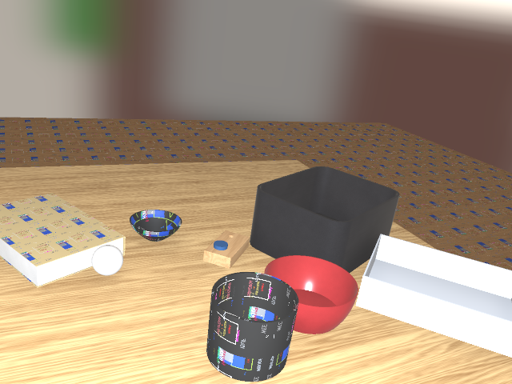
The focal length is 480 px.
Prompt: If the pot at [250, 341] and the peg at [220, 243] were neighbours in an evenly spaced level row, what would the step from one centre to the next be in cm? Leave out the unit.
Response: 23.6

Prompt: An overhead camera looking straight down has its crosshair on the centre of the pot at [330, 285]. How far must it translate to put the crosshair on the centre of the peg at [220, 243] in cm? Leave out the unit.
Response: 18.8

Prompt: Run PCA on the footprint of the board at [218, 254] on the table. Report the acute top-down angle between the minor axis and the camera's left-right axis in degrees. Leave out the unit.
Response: 17

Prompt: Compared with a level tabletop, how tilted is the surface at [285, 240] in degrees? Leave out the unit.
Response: 90

